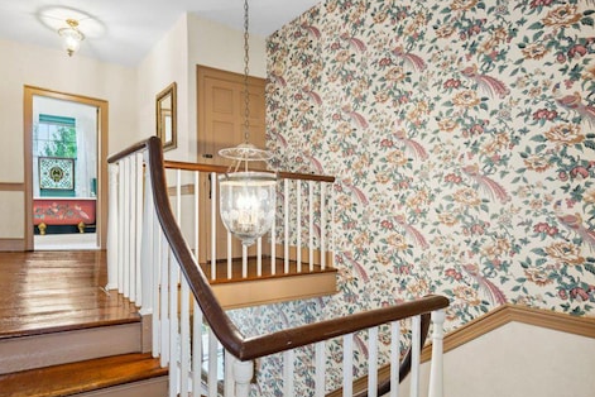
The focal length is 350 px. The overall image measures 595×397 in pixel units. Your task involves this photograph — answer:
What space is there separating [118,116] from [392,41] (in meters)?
3.71

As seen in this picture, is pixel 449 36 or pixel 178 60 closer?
pixel 449 36

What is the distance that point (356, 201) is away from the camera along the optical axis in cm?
308

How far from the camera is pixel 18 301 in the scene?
6.15ft

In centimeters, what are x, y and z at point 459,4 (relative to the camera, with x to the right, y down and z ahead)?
(105, -128, 244)

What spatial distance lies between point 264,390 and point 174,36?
13.5 feet

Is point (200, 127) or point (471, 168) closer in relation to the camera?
point (471, 168)

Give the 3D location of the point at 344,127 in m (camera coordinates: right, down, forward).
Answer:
(0.40, -0.64, 3.22)

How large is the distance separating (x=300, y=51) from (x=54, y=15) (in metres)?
2.57

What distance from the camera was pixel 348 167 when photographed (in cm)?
318

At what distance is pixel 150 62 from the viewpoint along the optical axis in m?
4.31

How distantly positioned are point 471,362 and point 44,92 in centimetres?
516

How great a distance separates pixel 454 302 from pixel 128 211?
7.00 ft

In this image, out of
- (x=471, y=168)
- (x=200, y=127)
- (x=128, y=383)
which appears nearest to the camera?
(x=128, y=383)

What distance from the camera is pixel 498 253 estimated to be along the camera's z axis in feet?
7.34

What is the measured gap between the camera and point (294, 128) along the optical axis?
12.3 feet

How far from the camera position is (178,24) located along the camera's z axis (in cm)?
363

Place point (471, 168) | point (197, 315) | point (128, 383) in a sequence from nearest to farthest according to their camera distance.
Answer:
point (197, 315)
point (128, 383)
point (471, 168)

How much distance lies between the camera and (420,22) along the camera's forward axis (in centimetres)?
265

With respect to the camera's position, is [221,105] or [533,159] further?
[221,105]

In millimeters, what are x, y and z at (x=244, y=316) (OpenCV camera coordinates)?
(-701, 1515, 4448)

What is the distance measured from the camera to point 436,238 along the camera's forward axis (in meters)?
2.53

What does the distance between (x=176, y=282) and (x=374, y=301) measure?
6.27 feet
